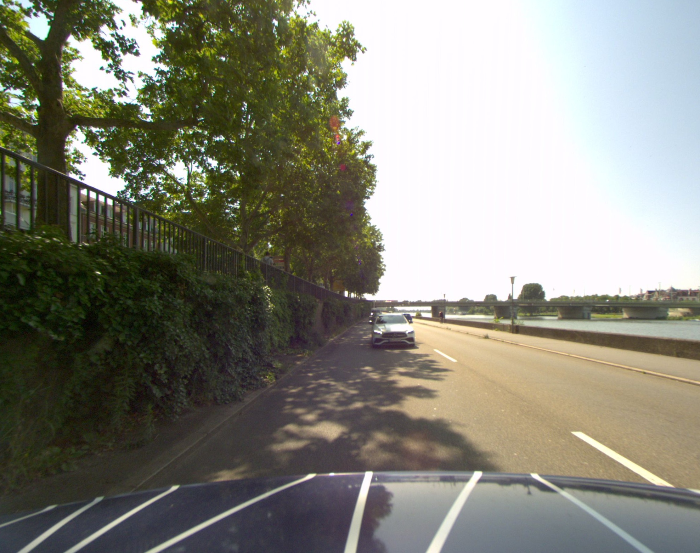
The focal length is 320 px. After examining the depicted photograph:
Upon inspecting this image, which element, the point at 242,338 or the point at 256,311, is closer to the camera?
the point at 242,338

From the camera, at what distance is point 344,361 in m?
10.6

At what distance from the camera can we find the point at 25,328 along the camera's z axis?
9.18 ft

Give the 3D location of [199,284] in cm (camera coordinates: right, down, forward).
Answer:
(-271, 17, 608)

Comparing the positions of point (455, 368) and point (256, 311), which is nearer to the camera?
point (256, 311)

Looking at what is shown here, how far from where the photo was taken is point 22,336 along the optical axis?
2800 millimetres

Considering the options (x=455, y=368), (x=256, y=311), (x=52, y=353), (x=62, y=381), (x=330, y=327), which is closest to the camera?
(x=52, y=353)

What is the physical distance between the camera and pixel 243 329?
6.93 m

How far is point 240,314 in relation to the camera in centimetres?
690

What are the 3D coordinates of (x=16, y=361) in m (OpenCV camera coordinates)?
(-3.14, 0.81, 3.19)

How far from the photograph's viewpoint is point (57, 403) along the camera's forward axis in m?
3.22

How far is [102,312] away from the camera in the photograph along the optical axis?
3760 mm

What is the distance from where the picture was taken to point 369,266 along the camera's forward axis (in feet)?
167

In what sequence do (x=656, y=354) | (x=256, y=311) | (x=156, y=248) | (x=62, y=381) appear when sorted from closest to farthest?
(x=62, y=381), (x=156, y=248), (x=256, y=311), (x=656, y=354)

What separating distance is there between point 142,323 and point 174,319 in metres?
0.42

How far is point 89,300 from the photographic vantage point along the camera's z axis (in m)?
3.39

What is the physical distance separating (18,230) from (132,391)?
2.07m

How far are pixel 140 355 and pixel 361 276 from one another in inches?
2016

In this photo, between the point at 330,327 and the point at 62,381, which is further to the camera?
the point at 330,327

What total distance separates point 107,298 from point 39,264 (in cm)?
91

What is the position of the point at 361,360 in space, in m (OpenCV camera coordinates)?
(0.45, 2.87, 10.76)

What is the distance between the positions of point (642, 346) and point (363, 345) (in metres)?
11.0

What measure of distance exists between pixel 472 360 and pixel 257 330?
689cm
